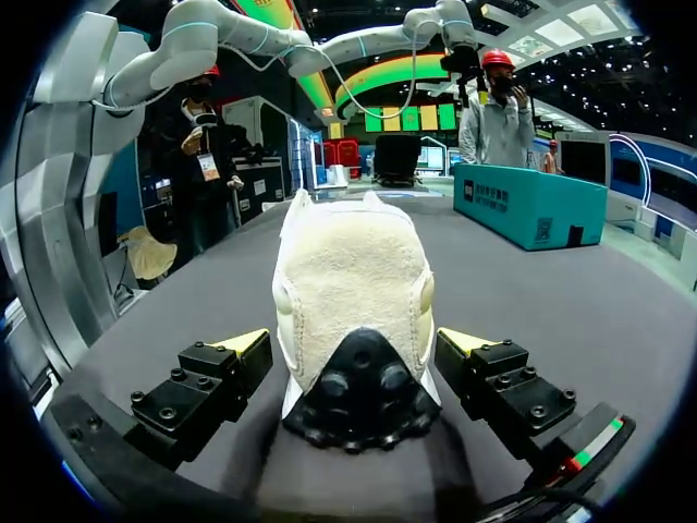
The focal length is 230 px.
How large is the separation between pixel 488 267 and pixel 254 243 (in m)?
0.418

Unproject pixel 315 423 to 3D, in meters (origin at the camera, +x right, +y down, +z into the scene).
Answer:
(-0.018, 0.083, 0.087)

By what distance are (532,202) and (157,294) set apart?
60.8 cm

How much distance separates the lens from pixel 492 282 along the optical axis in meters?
0.247

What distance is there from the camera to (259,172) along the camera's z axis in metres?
2.135

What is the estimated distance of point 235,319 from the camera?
206 mm

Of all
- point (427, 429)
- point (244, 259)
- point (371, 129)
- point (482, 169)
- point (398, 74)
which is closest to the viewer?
point (427, 429)

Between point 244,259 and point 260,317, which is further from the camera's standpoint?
point 244,259

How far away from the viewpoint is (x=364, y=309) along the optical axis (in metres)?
0.074

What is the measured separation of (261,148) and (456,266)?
238.5 cm

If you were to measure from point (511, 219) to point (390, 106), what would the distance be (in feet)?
24.554

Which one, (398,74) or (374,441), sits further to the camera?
(398,74)

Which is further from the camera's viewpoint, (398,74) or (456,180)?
(398,74)

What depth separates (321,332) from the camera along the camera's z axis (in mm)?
73

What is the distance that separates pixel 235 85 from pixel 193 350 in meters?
5.927

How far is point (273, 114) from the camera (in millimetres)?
4558

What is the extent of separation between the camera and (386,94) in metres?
6.132

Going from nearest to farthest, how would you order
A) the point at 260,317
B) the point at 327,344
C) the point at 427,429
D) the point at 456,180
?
1. the point at 327,344
2. the point at 427,429
3. the point at 260,317
4. the point at 456,180

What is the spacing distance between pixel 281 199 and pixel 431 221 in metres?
2.411

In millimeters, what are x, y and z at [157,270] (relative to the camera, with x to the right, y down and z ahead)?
(-1627, 166, 1399)

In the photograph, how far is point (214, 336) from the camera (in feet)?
0.590

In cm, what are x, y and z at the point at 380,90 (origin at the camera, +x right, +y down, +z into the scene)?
(86.7, -512.5, 610.9)

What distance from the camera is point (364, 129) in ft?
21.448
